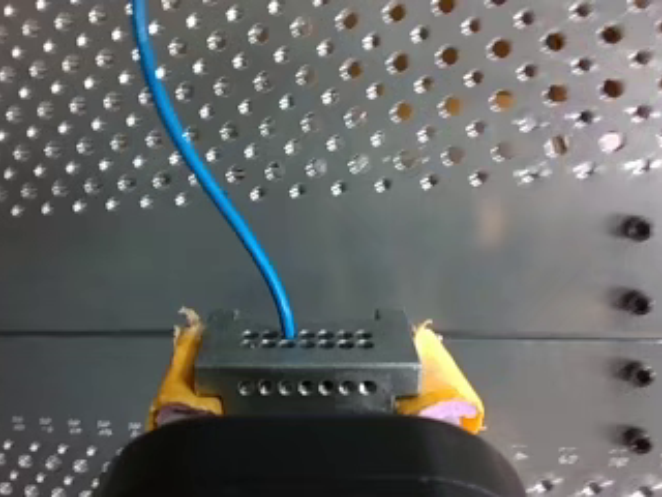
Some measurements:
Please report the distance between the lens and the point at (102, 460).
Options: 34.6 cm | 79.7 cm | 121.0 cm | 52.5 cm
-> 34.6 cm
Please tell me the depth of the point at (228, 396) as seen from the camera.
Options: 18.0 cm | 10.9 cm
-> 10.9 cm
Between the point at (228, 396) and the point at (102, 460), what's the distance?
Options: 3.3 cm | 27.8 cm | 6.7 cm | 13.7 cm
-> 27.8 cm
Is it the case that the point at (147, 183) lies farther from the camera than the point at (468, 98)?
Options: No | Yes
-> Yes
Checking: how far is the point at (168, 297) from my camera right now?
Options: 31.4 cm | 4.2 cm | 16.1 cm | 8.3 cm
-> 31.4 cm
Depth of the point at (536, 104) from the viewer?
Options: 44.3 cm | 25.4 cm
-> 25.4 cm
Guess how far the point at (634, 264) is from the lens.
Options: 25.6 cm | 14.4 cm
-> 25.6 cm
